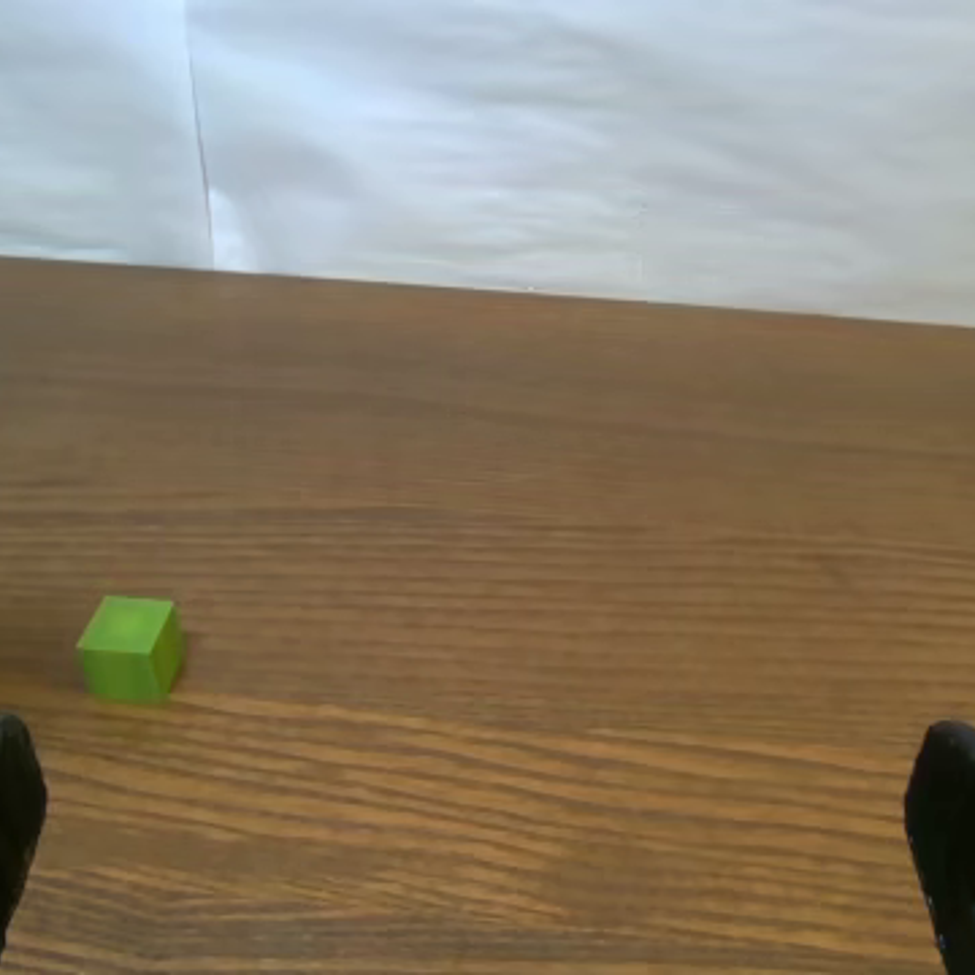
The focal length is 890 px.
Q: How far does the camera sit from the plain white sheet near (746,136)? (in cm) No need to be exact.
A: roughly 57 cm
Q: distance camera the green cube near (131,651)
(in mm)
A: roughly 310 mm
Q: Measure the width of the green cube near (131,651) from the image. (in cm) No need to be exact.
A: roughly 4 cm
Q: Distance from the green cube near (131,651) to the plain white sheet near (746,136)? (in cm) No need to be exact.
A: roughly 49 cm
